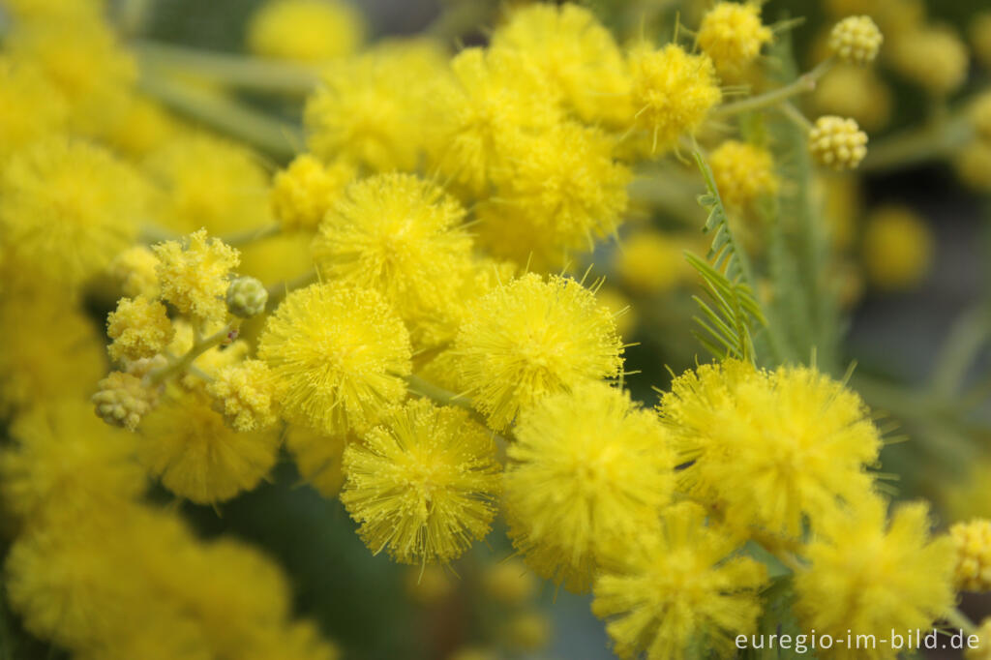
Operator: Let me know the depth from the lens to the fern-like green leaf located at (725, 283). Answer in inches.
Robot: 3.6
